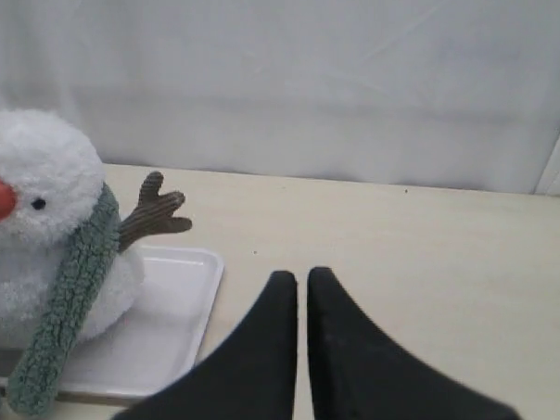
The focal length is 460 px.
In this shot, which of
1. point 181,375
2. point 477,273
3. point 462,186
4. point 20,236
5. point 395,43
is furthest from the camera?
point 462,186

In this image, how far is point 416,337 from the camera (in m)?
0.42

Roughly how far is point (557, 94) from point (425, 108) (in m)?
0.18

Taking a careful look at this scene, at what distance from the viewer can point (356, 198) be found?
67.5cm

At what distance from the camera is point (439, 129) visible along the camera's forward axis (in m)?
0.69

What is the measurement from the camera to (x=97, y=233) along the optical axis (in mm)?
333

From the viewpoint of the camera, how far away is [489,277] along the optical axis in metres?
0.51

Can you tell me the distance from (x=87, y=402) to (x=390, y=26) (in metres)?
0.56

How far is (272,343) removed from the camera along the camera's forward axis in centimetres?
8.0

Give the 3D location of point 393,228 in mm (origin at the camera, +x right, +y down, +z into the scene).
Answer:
(149, 24, 599)

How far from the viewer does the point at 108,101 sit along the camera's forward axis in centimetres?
70.2

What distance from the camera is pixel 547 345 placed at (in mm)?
423

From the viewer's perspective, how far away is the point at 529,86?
650 millimetres

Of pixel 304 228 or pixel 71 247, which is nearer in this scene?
pixel 71 247

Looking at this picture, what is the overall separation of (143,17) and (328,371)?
2.188 feet

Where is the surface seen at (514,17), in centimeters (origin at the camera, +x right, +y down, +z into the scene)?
(31.3, -25.8, 60.6)

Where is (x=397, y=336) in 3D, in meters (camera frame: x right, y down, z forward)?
(0.107, 0.115, 0.421)

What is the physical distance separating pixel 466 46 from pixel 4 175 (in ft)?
1.92

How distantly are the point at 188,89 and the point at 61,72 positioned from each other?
0.19m

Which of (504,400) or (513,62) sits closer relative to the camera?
(504,400)

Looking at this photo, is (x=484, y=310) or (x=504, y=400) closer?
(x=504, y=400)

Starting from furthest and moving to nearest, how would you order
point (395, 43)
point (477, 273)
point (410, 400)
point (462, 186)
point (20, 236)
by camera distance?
point (462, 186) → point (395, 43) → point (477, 273) → point (20, 236) → point (410, 400)

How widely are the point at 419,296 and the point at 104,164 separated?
1.720ft
